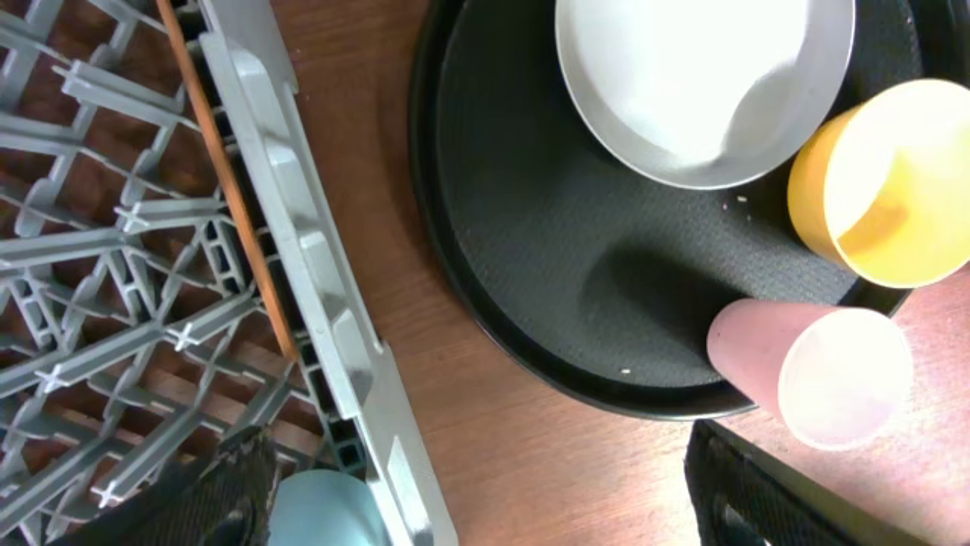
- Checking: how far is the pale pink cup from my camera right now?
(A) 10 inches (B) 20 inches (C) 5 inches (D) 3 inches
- (A) 10 inches
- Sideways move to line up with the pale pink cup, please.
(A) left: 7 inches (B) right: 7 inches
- (B) right: 7 inches
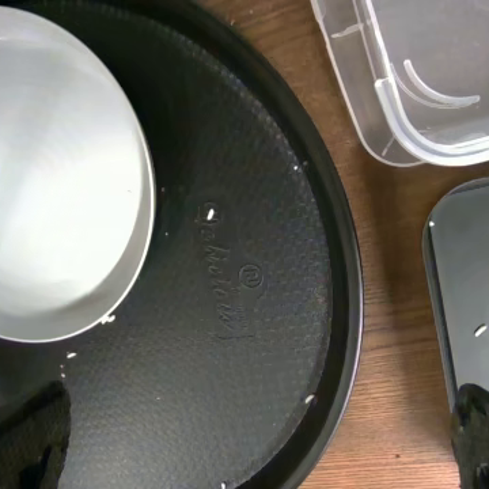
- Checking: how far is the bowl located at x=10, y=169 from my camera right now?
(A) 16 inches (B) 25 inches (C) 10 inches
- (C) 10 inches
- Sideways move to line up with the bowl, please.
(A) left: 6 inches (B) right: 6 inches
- (A) left: 6 inches
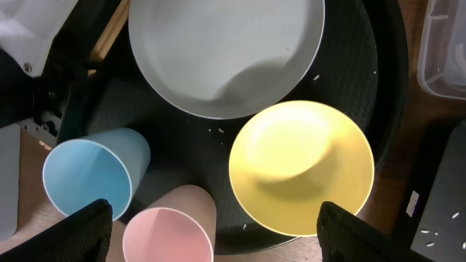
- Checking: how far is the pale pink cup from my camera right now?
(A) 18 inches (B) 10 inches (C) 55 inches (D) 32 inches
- (B) 10 inches
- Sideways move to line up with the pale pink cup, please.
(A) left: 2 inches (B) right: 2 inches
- (A) left: 2 inches
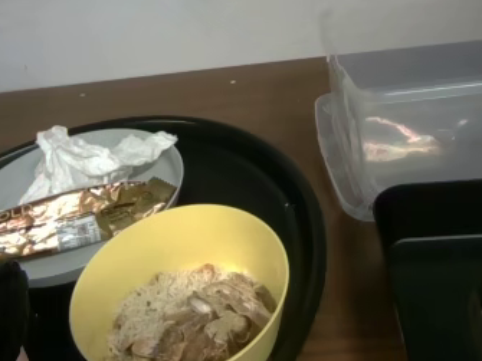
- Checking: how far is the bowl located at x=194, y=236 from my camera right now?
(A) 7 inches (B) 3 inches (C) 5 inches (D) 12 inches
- (D) 12 inches
